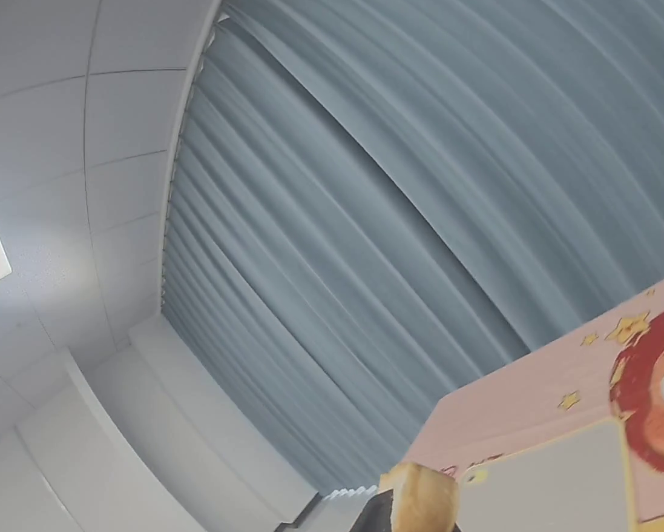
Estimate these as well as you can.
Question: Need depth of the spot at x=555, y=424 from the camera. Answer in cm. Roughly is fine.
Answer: approx. 31 cm

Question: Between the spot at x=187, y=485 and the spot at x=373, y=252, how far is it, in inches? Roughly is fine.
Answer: approx. 126 in

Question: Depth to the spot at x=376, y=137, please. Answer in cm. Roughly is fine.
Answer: approx. 118 cm

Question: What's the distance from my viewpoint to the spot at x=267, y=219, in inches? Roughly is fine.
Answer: approx. 70 in

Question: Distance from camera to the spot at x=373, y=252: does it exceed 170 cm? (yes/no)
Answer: no

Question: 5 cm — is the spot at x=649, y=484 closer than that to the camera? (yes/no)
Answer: no

